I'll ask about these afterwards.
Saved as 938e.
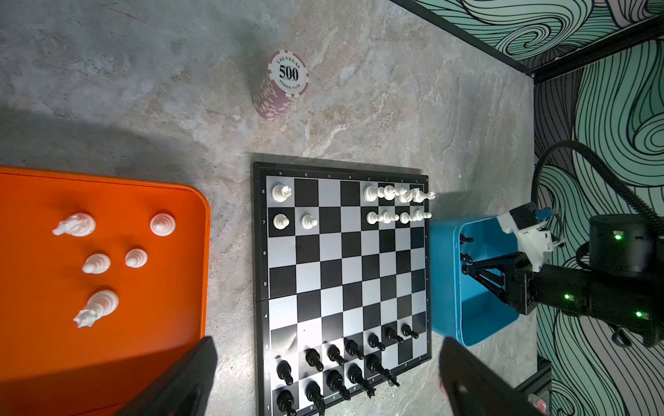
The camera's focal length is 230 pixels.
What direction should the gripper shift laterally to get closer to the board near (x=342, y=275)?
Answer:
Right
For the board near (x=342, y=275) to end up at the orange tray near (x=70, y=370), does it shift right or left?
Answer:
Left
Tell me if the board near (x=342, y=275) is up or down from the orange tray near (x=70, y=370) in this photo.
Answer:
Up
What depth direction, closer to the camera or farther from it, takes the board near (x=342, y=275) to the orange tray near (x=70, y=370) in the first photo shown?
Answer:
Closer
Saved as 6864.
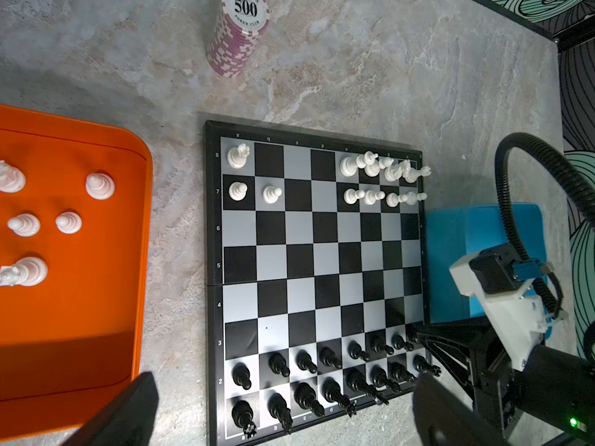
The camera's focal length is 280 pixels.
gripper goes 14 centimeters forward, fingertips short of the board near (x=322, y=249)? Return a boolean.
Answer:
True
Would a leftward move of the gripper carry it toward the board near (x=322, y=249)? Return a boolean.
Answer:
False
